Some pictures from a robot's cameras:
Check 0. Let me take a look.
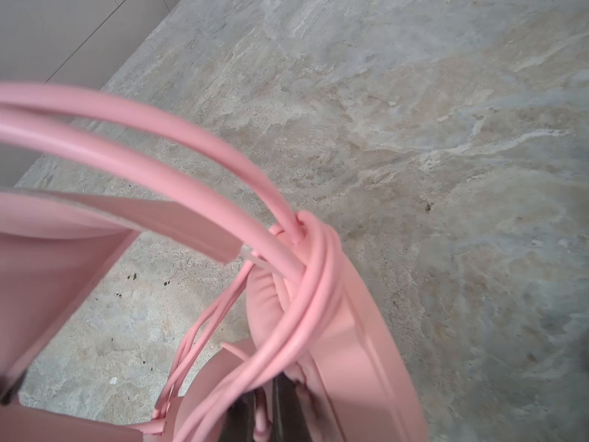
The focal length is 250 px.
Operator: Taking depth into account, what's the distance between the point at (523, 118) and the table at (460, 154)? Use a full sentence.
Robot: The 3D distance between the point at (523, 118) and the table at (460, 154) comes to 64 millimeters.
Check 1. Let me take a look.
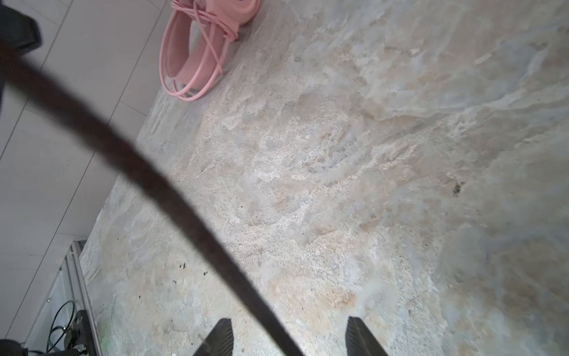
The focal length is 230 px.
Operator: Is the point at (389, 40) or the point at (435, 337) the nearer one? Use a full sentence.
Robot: When the point at (389, 40) and the point at (435, 337) are compared by distance to the camera, the closer is the point at (435, 337).
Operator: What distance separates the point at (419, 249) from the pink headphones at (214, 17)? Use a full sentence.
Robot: The real-world distance between the point at (419, 249) and the pink headphones at (214, 17) is approximately 372 millimeters.
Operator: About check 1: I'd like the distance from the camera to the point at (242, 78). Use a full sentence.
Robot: The distance between the lens and the point at (242, 78) is 367 millimeters.
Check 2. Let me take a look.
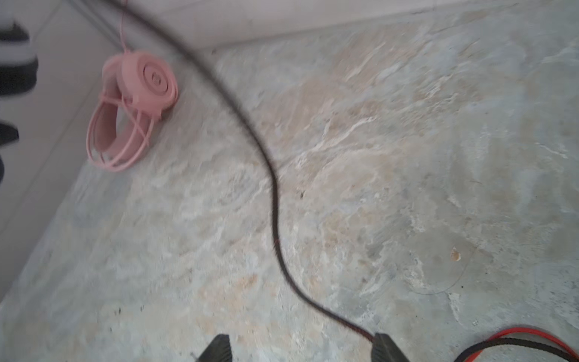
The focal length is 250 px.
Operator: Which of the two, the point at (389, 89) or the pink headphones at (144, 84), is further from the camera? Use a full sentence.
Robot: Of the pair the point at (389, 89) and the pink headphones at (144, 84), the one farther out is the pink headphones at (144, 84).
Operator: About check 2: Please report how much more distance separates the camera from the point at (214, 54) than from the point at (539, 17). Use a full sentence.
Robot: The point at (214, 54) is farther from the camera than the point at (539, 17) by 286 millimeters.
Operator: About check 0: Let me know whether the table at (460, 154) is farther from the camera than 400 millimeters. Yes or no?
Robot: No
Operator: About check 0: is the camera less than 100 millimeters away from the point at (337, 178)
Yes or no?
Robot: No
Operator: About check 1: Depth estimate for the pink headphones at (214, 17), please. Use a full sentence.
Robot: The camera is separated from the pink headphones at (214, 17) by 344 millimeters.
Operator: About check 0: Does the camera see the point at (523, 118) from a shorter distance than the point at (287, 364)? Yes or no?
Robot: No
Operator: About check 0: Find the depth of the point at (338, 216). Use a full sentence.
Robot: The camera sees the point at (338, 216) at a depth of 260 millimeters.
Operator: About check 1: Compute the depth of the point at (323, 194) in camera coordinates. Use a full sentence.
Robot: Looking through the camera, the point at (323, 194) is about 225 millimeters away.
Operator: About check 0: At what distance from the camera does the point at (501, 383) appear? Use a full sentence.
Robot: The distance from the camera to the point at (501, 383) is 186 millimeters.
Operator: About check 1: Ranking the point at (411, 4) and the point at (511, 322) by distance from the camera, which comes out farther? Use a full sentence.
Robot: Of the point at (411, 4) and the point at (511, 322), the more remote from the camera is the point at (411, 4).
